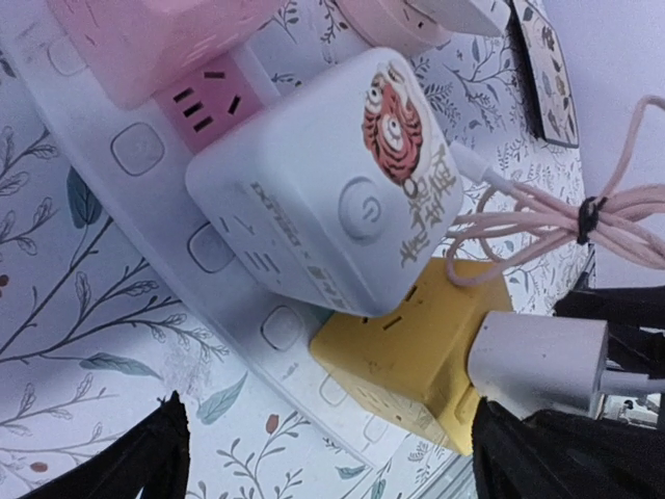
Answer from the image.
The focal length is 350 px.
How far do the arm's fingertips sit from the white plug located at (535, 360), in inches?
2.5

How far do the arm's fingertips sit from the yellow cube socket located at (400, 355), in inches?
1.4

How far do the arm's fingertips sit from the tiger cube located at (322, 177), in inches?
2.7

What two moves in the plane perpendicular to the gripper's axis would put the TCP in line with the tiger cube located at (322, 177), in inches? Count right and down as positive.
[-0.1, -2.7]

